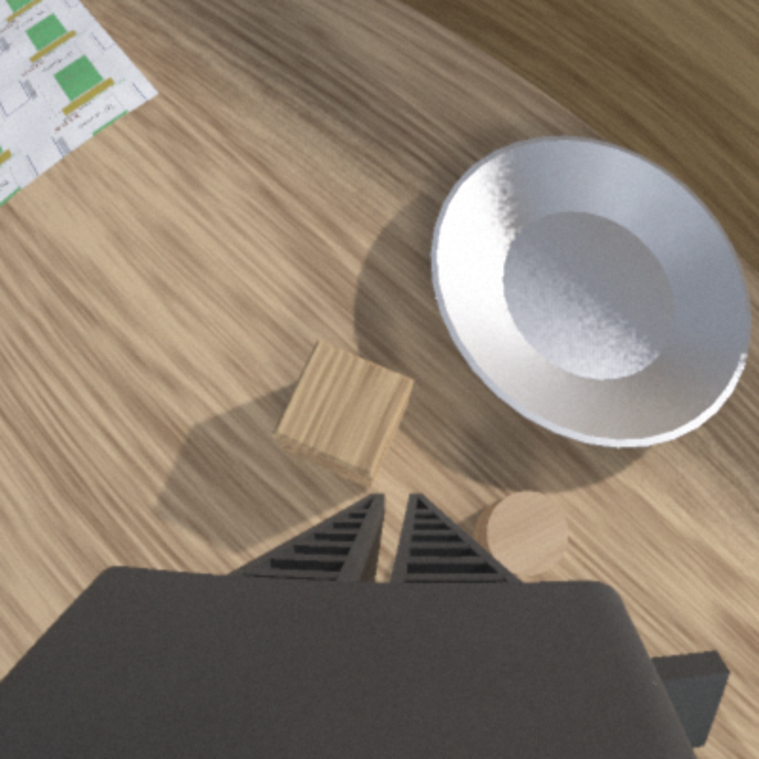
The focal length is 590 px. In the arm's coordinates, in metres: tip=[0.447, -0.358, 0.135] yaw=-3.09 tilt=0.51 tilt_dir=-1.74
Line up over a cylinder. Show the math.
Cylinder: pixel (523, 532)
Where the gripper would land: (385, 522)
Offset right in the picture ≈ 0.050 m
Offset up in the picture ≈ -0.006 m
Picture right, in the arm's axes = (cos(yaw), sin(yaw)) = (cos(-3.09), sin(-3.09)) = (-0.999, -0.052)
Picture up, in the arm's axes = (-sin(yaw), cos(yaw)) = (0.052, -0.999)
Move = offset right × picture right + offset up × picture up = 0.050 × (-0.999, -0.052) + (-0.006) × (0.052, -0.999) = (-0.050, 0.003) m
New position = tip + move = (0.447, -0.358) + (-0.050, 0.003) = (0.397, -0.355) m
Length of the move = √((-0.050)² + 0.003²) = 0.050 m
Lined up to begin with (within 0.02 m)? 0.050 ≥ 0.02, so no
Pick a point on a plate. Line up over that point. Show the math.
Plate: pixel (591, 290)
Where the gripper would land: (385, 522)
Offset right in the picture ≈ 0.094 m
Offset up in the picture ≈ 0.106 m
Picture right, in the arm's axes = (cos(yaw), sin(yaw)) = (cos(-3.09), sin(-3.09)) = (-0.999, -0.052)
Picture up, in the arm's axes = (-sin(yaw), cos(yaw)) = (0.052, -0.999)
Move = offset right × picture right + offset up × picture up = 0.094 × (-0.999, -0.052) + 0.106 × (0.052, -0.999) = (-0.088, -0.111) m
New position = tip + move = (0.447, -0.358) + (-0.088, -0.111) = (0.359, -0.469) m
Length of the move = √((-0.088)² + (-0.111)²) = 0.142 m
Lined up to begin with (within 0.02 m)? 0.142 ≥ 0.02, so no
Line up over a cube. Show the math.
Cube: pixel (343, 413)
Where the gripper would land: (385, 522)
Offset right in the picture ≈ -0.016 m
Offset up in the picture ≈ 0.036 m
Picture right, in the arm's axes = (cos(yaw), sin(yaw)) = (cos(-3.09), sin(-3.09)) = (-0.999, -0.052)
Picture up, in the arm's axes = (-sin(yaw), cos(yaw)) = (0.052, -0.999)
Move = offset right × picture right + offset up × picture up = -0.016 × (-0.999, -0.052) + 0.036 × (0.052, -0.999) = (0.018, -0.035) m
New position = tip + move = (0.447, -0.358) + (0.018, -0.035) = (0.465, -0.393) m
Length of the move = √(0.018² + (-0.035)²) = 0.039 m
Lined up to begin with (within 0.02 m)? 0.039 ≥ 0.02, so no
